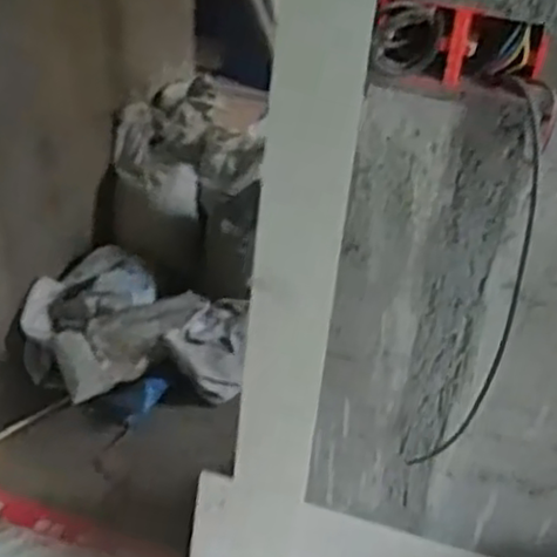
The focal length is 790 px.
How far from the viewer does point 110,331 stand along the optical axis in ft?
7.544

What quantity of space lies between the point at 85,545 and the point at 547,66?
1545 mm

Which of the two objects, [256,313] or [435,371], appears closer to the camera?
[256,313]

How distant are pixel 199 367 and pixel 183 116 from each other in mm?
917

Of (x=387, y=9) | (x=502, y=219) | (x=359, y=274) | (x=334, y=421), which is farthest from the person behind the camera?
(x=334, y=421)

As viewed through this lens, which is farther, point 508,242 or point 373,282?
point 373,282

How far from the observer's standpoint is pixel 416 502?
1.219 meters

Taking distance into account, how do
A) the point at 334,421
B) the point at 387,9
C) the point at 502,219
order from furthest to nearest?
the point at 334,421
the point at 502,219
the point at 387,9

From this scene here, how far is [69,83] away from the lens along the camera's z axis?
7.866 ft

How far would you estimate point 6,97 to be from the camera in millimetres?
2136

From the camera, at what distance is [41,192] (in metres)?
2.392

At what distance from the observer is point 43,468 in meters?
2.046

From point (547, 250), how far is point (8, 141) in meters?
1.687

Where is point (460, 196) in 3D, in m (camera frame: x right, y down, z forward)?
(0.205, -0.091, 0.912)

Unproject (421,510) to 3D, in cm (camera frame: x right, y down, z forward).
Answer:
(22.7, 36.9, 122.5)

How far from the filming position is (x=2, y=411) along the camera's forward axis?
7.326 feet

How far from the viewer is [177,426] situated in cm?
222.0

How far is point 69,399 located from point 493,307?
4.983 ft

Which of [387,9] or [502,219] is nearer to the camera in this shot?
[387,9]

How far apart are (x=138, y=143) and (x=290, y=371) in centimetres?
178.6

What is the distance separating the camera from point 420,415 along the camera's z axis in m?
1.115

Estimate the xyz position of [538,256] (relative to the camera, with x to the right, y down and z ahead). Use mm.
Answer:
(292, -24, 897)

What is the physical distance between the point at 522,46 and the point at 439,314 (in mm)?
345
